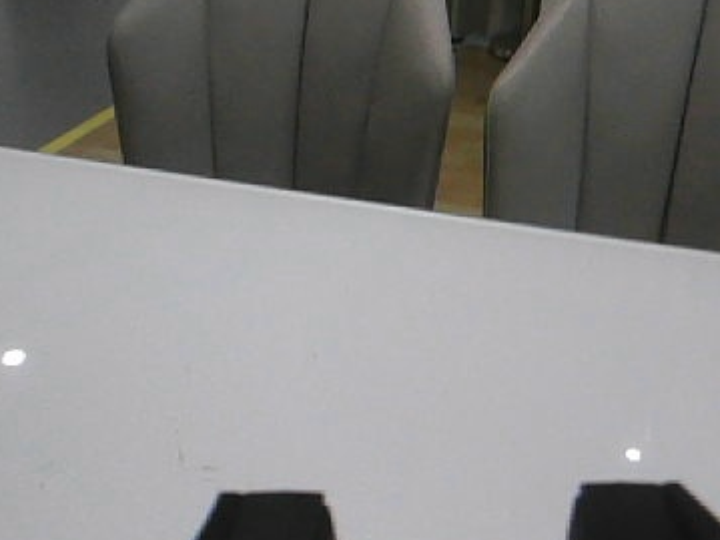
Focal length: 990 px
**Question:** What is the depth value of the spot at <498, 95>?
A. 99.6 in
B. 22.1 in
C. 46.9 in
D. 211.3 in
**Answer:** C

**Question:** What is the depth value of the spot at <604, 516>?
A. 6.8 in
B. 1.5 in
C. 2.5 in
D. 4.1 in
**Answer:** D

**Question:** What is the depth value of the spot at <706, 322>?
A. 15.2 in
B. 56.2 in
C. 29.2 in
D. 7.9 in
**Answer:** C

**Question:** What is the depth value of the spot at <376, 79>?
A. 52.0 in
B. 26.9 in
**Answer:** A

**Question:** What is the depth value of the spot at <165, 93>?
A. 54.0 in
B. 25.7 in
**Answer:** A

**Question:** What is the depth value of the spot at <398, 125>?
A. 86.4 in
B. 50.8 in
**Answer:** B

